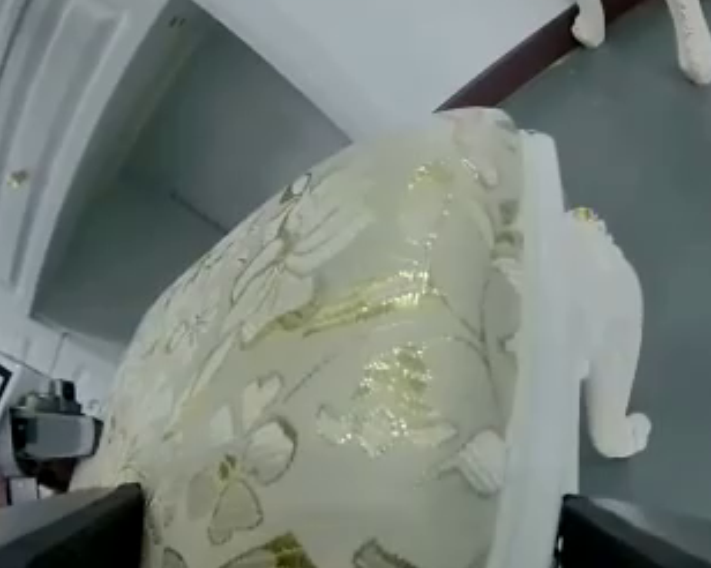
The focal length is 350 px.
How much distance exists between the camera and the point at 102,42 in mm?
271

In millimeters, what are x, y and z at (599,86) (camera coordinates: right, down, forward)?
(573, -474, 688)

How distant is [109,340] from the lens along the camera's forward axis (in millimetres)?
593

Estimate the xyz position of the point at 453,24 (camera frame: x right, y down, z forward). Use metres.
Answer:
(0.248, -0.654, 0.768)

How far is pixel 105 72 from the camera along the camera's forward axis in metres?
0.290

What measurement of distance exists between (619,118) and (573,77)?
0.779 ft

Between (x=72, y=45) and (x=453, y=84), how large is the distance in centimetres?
86.2

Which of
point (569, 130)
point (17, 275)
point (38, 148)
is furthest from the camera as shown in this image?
point (569, 130)

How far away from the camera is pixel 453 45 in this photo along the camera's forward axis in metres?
0.801

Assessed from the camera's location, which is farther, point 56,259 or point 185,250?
point 185,250

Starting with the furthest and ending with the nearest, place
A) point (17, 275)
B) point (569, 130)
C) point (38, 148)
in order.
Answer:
point (569, 130) > point (17, 275) > point (38, 148)

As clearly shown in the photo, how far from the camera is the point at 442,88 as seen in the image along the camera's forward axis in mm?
873

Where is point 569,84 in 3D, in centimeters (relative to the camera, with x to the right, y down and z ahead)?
(53.8, -51.2, 75.9)

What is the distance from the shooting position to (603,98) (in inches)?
26.01

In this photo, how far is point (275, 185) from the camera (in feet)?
3.325

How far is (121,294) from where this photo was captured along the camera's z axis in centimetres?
66.3

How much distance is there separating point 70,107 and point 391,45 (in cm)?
74.8

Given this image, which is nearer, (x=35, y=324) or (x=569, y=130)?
(x=35, y=324)

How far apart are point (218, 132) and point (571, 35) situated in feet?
3.294

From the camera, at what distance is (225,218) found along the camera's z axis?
1.063 m

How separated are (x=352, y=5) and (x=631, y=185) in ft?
2.349

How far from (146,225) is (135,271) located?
0.565 ft

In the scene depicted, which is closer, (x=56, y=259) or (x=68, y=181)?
(x=68, y=181)
